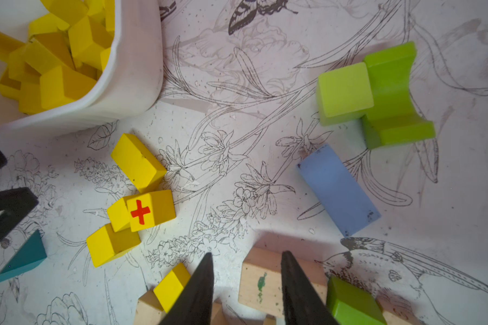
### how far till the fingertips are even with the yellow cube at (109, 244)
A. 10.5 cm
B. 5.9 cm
B. 5.9 cm

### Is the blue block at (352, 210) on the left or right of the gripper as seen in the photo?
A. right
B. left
A. right

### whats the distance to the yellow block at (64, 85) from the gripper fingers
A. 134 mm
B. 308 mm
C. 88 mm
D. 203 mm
D. 203 mm

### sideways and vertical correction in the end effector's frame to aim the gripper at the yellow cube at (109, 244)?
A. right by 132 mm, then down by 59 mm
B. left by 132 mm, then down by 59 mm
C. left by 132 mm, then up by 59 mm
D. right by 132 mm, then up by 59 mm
B. left by 132 mm, then down by 59 mm

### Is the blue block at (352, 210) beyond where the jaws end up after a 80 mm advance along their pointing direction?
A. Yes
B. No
B. No

